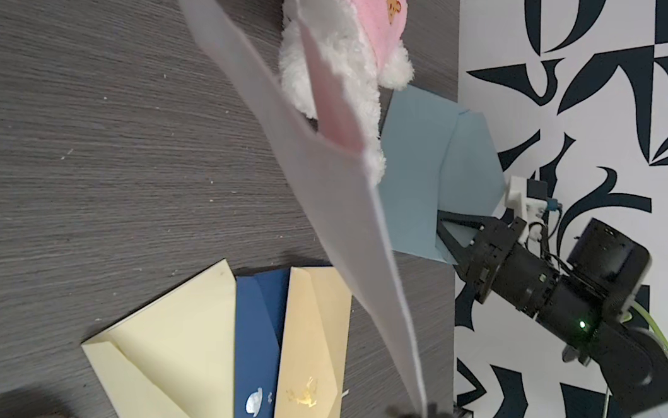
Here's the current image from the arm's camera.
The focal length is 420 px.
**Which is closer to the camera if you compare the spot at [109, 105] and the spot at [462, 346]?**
The spot at [109, 105].

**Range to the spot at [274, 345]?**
41.7 centimetres.

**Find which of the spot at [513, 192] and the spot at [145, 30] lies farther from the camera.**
The spot at [513, 192].

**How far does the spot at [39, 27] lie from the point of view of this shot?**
29.4 centimetres.

